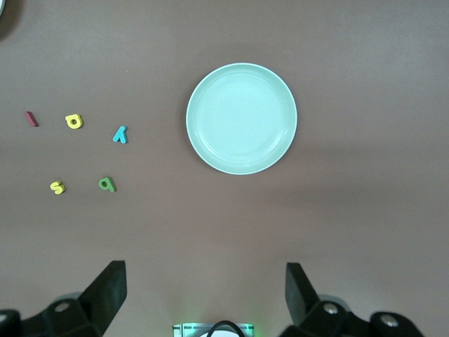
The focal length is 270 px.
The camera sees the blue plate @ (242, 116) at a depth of 19.8 inches.
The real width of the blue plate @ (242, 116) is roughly 7.8 inches.
